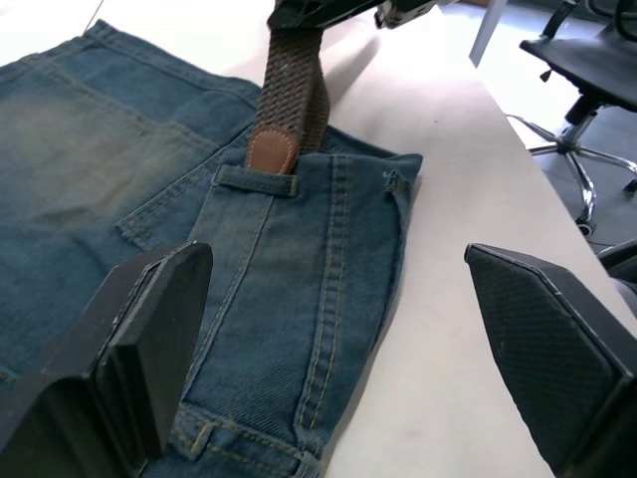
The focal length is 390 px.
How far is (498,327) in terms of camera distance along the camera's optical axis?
8.8 centimetres

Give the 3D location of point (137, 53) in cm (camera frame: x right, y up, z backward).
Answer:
(-17.8, 18.4, -38.7)

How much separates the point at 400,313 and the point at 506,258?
0.478ft

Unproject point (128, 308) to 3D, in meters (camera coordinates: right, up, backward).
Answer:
(-0.030, -0.011, -0.063)

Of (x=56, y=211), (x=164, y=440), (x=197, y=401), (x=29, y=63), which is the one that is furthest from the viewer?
(x=29, y=63)

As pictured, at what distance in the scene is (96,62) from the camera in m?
0.38

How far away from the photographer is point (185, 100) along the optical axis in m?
0.34

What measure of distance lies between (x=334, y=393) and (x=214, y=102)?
0.26 metres

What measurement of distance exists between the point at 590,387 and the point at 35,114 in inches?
15.77

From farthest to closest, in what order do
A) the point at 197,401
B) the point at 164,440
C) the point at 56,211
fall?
1. the point at 56,211
2. the point at 197,401
3. the point at 164,440

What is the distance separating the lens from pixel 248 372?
7.37 inches

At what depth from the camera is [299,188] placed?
25.5cm

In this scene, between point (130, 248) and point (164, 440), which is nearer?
point (164, 440)

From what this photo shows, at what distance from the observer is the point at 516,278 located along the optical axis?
3.14 inches

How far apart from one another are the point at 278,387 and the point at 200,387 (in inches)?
1.40

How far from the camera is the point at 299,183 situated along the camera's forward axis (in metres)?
0.26

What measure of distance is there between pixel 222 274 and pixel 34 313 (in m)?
0.10

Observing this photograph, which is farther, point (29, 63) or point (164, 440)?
point (29, 63)

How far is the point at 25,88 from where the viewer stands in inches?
13.53

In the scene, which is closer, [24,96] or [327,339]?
[327,339]

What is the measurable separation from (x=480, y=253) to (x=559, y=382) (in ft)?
0.12

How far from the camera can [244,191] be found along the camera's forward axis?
0.26 metres

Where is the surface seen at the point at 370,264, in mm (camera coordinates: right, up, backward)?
(31, -15, -231)
